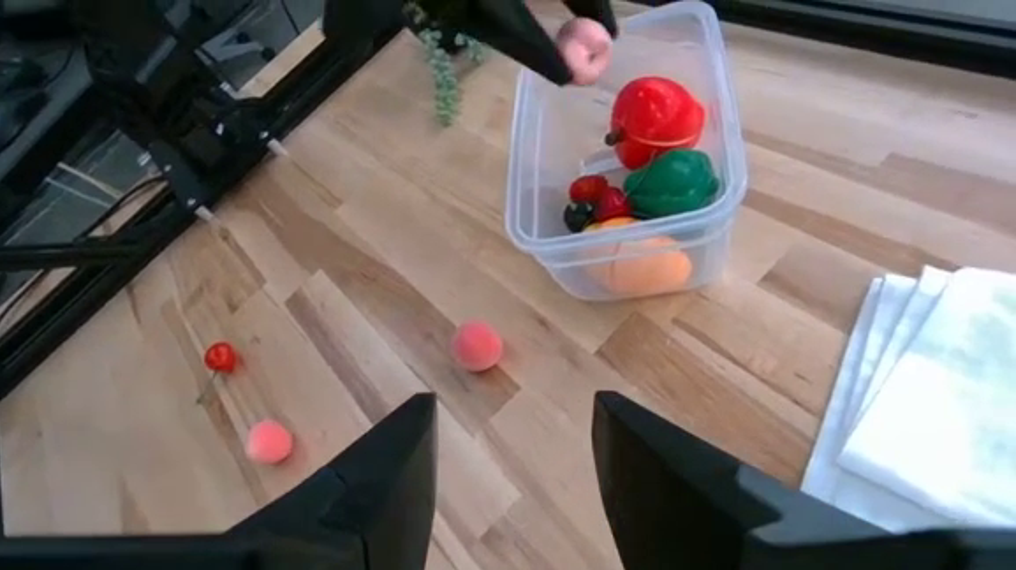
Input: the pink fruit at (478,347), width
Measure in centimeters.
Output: I'd say 3.1 cm.
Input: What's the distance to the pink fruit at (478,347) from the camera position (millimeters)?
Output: Looks like 363 mm.
